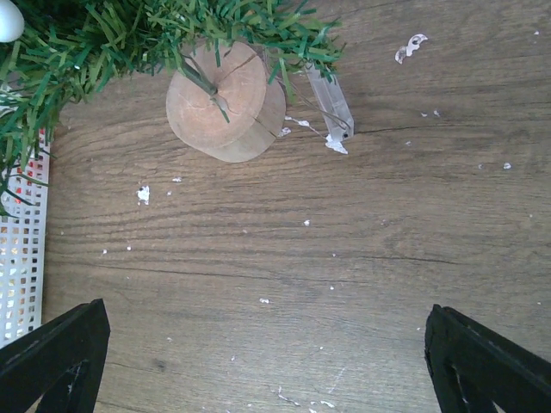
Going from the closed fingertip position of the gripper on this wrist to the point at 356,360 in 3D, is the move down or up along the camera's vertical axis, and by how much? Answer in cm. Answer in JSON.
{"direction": "down", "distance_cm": 8.8}

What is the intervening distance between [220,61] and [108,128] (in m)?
0.181

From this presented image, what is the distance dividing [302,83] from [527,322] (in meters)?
0.255

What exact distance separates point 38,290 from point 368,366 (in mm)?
356

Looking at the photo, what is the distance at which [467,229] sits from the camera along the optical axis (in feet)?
0.816

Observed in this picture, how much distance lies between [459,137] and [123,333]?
1.184ft

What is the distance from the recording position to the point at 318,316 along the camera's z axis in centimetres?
27.9

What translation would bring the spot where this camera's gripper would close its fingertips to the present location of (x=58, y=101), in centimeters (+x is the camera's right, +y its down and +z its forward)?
(-9.6, -8.0, 5.1)

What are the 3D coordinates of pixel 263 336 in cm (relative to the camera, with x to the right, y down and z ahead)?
(-0.9, 11.4, 29.4)

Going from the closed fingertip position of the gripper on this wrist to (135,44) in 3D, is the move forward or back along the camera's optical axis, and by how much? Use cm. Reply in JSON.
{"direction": "forward", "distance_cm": 6.5}

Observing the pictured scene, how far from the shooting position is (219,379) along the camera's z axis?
11.94 inches

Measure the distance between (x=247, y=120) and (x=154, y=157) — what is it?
138 mm

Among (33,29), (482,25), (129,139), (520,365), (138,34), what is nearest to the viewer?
(520,365)

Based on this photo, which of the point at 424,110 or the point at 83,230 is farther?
the point at 83,230

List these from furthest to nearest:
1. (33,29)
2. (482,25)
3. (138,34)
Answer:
(482,25), (138,34), (33,29)

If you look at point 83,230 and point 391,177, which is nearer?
point 391,177

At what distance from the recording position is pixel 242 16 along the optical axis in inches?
4.92

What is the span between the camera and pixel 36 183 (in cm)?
37.1

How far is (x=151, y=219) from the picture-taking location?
346 millimetres

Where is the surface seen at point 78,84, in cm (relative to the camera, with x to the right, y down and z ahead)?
(-8.8, -5.5, 15.0)

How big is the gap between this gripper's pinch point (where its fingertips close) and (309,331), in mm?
200

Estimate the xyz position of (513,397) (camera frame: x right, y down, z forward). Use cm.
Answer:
(4.4, 3.5, 6.1)

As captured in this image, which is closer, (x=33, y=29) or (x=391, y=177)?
(x=33, y=29)

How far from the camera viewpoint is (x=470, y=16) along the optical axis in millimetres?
263

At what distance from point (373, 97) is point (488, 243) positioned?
14.5cm

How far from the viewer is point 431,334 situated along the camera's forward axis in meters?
0.088

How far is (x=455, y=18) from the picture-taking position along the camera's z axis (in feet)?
0.875
